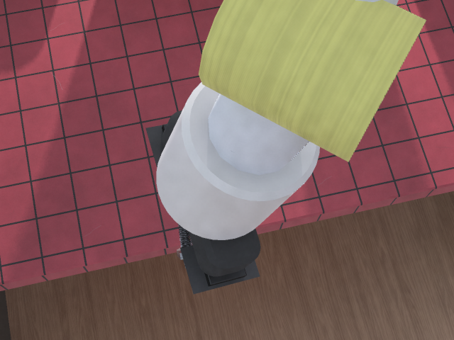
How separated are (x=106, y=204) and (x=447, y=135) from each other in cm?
37.3

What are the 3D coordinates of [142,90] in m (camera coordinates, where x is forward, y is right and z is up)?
(0.769, -0.093, 0.088)

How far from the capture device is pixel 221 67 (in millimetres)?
244

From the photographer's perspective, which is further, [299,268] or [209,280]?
[299,268]

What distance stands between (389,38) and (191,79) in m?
0.558

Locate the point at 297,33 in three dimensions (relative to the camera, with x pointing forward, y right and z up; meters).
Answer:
(0.230, 0.023, 0.045)

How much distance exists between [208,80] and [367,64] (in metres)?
0.058

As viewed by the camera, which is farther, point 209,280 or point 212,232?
point 209,280

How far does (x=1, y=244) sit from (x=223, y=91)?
1.682 feet

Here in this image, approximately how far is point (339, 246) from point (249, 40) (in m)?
1.247

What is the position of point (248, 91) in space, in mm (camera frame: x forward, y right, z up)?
(246, 8, 27)

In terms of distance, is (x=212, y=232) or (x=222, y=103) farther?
(x=212, y=232)

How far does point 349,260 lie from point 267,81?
48.76 inches

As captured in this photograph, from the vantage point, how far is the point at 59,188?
72.7 centimetres

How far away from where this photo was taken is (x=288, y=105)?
24.1 centimetres

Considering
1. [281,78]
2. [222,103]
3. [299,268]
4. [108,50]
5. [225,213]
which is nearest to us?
[281,78]

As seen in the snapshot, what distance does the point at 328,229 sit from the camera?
4.776 ft

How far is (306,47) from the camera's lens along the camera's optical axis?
230mm

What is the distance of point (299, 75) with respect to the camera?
0.233 m

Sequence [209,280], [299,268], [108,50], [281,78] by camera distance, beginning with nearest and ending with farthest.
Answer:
1. [281,78]
2. [209,280]
3. [108,50]
4. [299,268]

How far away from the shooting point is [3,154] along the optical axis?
2.423 ft

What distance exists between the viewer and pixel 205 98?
319mm

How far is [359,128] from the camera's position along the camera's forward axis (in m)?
0.232
